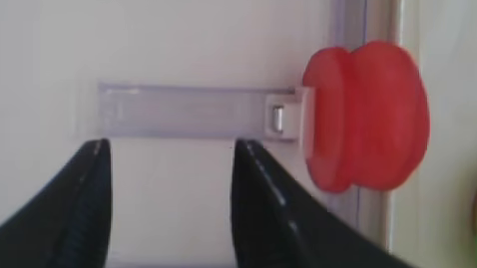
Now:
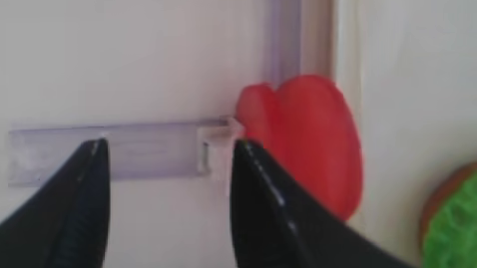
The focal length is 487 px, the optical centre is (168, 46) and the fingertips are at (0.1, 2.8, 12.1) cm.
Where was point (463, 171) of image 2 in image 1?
out of view
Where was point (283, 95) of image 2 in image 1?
[356, 58]
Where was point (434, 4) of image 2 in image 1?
out of view
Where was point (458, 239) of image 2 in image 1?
out of view
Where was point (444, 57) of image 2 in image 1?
out of view
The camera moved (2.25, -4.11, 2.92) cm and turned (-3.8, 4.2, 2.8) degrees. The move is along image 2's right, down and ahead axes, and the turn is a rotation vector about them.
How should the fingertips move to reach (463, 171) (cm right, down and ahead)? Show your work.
Same point in image 1: out of view, so can't triangulate
Depth by eye ≈ 29.9 cm
Right of the camera ≈ 17.9 cm
Down from the camera ≈ 7.6 cm
From the fingertips = (right, down, depth) − fingertips = (17.9, 7.6, 29.9) − (0.1, 2.8, 12.1) = (17.8, 4.8, 17.8) cm
Between the fingers? no
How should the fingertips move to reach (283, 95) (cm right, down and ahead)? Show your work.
Same point in image 1: (356, 58)
Lens distortion: small
Corrected for the turn = (356, 58) rotated by (3.8, -4.2, -2.8) degrees = (316, 18)
Parallax in y = 18 − 95 = -77 px
Pixels from centre = 18 − 46 = -28 px
Depth = (focal length × move down − pixels from centre × move ahead) ÷ parallax = (487 × (-4.11) − (-28) × 2.92) ÷ (-77) = (-2001.57 − (-81.76)) ÷ (-77) = -1919.81 ÷ (-77) = 24.9 cm
Right of the camera = (x − centre x) × depth ÷ focal length = (283 − 168) × 24.9 ÷ 487 = 5.9 cm
Down from the camera = (y − centre y) × depth ÷ focal length = (95 − 46) × 24.9 ÷ 487 = 2.5 cm
From the fingertips = (right, down, depth) − fingertips = (5.9, 2.5, 24.9) − (0.1, 2.8, 12.1) = (5.8, -0.3, 12.8) cm
Between the fingers? no
